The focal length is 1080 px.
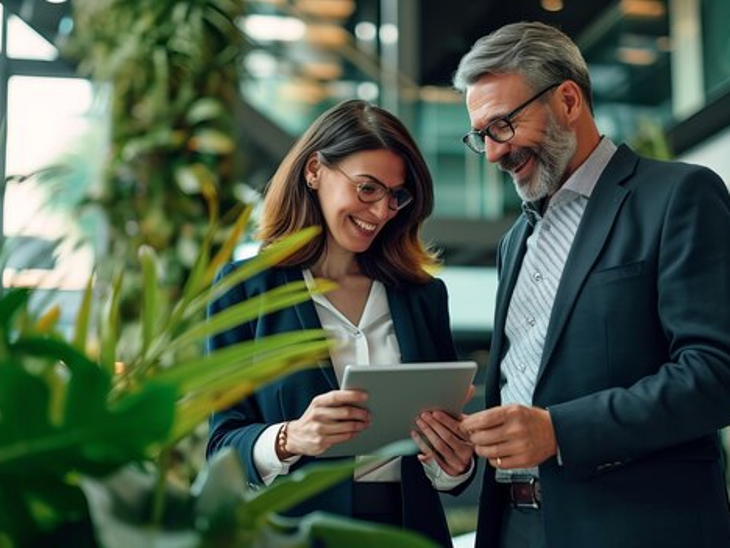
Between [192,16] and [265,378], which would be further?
[192,16]

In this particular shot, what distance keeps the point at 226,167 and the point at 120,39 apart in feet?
2.16

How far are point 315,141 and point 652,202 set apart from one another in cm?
71

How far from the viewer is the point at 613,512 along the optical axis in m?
1.82

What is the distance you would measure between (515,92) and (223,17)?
2.58 meters

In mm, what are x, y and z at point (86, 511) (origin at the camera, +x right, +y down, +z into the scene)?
(-188, 160, 735)

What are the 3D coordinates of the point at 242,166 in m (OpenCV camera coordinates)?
(-0.52, -0.46, 4.63)

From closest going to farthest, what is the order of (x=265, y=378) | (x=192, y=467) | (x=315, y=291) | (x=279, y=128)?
(x=265, y=378) < (x=315, y=291) < (x=192, y=467) < (x=279, y=128)

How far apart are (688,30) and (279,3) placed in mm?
3048

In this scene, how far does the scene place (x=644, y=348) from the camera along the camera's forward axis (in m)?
1.84

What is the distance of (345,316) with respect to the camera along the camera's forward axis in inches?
86.0

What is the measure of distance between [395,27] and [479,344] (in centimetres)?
388

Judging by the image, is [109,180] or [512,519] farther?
[109,180]

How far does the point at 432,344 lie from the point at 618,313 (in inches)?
18.6

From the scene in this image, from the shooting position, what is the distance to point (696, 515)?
5.90 feet

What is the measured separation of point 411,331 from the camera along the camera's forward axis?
215cm

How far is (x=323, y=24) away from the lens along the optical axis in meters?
8.16

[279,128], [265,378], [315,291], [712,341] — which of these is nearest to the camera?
[265,378]

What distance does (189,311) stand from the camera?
91 centimetres

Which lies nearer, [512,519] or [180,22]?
[512,519]

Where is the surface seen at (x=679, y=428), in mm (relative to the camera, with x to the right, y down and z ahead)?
(502, 247, 1711)

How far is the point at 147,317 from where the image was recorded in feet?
2.90

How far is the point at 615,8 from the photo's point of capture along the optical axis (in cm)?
930
